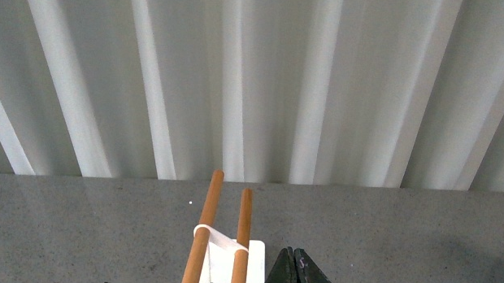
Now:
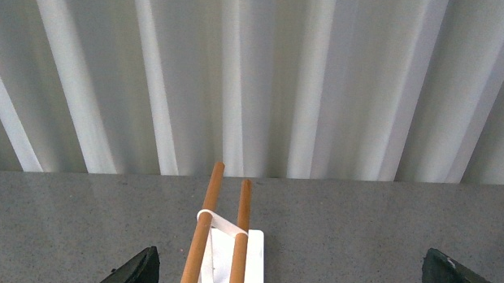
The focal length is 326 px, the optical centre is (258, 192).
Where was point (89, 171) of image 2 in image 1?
[83, 175]
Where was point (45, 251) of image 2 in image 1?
[33, 262]
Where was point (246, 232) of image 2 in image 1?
[246, 247]
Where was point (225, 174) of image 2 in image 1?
[225, 179]
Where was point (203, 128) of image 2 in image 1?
[202, 131]
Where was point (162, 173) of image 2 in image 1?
[160, 177]
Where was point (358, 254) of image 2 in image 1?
[364, 268]
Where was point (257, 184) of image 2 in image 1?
[258, 190]
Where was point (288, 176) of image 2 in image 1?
[291, 181]
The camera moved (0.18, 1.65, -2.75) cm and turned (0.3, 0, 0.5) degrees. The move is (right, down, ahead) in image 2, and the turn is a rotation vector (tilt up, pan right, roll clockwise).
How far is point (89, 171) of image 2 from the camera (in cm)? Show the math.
Match in image 1: (83, 175)
Lens distortion: small
Without the rotation = (83, 175) rotated by (-0.3, 0, -0.5) degrees = (83, 178)
Shift in y = 178 - 171 = 7 px, too small to triangulate
Estimated depth ≈ 70.7 cm
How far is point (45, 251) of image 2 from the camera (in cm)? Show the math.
Match in image 1: (33, 262)
Lens distortion: small
Without the rotation = (33, 262) rotated by (-0.3, 0, -0.5) degrees = (33, 266)
Shift in y = 266 - 251 = 15 px
Pixels from centre = 266 - 192 = 74 px
Depth = (focal length · move down - pixels from centre · move ahead) / shift = (326 · 1.65 - 74 · (-2.75)) / 15 = (537.9 - (-203.5)) / 15 = 741.4 / 15 = 49.4 cm
